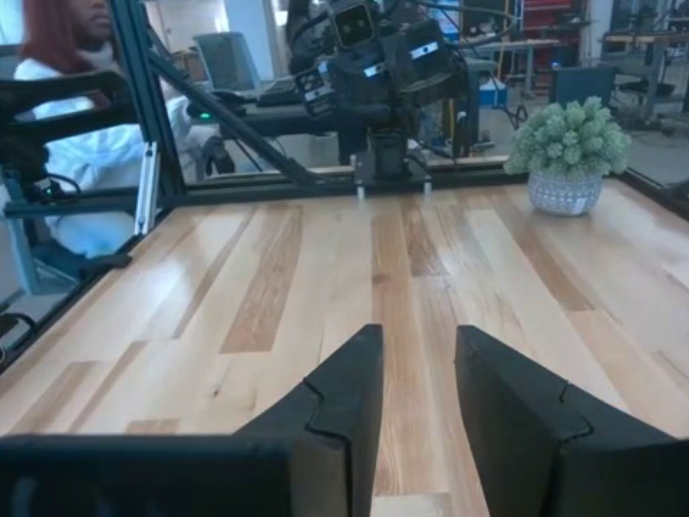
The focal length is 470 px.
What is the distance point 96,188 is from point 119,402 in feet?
1.923

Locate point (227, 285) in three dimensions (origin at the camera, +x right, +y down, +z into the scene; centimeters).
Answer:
(-12.8, 2.9, 52.5)

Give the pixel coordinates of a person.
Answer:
[59,72]

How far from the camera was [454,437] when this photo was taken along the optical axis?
0.990 ft

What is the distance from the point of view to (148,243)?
2.146 feet

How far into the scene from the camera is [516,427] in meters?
0.070

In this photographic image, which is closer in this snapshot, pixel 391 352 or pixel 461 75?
pixel 391 352

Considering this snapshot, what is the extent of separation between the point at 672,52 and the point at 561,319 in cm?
455.5

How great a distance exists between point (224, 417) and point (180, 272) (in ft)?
0.863

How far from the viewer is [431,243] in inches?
22.54

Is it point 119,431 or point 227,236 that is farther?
point 227,236

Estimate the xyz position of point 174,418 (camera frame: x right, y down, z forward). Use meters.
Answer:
(-0.123, 0.116, 0.346)

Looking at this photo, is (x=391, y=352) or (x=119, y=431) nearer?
(x=119, y=431)

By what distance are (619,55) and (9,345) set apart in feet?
15.964

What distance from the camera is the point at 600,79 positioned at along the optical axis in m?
3.913

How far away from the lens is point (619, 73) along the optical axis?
394.5cm

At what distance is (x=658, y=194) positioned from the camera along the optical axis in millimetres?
623

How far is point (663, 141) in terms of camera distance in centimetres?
364.6
